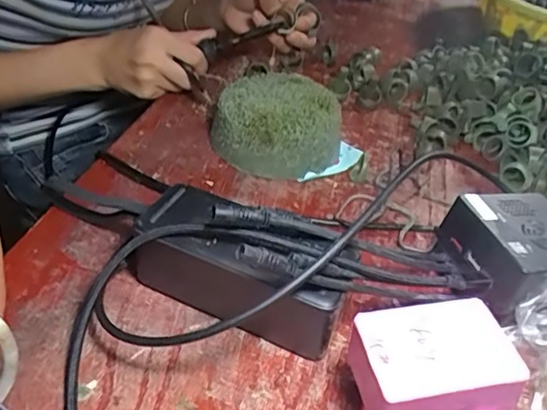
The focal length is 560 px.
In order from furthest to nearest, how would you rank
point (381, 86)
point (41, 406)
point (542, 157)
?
1. point (381, 86)
2. point (542, 157)
3. point (41, 406)

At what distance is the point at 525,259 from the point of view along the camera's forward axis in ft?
1.05

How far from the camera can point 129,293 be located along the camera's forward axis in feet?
1.14

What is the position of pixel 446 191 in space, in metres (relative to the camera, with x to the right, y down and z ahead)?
(0.145, -0.011, 0.465)

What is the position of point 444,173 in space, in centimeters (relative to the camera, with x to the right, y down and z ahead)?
(14.8, -2.8, 48.2)

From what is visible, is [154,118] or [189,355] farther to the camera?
[154,118]

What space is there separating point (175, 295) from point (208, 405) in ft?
0.25

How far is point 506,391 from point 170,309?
193 millimetres

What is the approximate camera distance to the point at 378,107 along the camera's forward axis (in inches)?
21.62

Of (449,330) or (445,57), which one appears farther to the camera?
(445,57)

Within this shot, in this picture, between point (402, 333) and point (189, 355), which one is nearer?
point (402, 333)

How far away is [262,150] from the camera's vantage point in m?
0.44

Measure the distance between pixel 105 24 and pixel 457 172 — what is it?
0.37 metres

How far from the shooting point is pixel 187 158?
46.5 centimetres

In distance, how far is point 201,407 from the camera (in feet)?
0.96

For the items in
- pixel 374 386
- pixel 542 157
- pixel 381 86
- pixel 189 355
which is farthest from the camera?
pixel 381 86

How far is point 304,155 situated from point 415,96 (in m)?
0.19

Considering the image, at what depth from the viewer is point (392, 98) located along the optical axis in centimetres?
56.5

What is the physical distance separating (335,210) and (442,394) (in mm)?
207

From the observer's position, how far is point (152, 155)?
0.47 m

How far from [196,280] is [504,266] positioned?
0.596 feet

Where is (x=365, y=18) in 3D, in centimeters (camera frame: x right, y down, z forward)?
(11.9, -24.3, 72.2)

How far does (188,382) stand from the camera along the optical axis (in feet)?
1.00
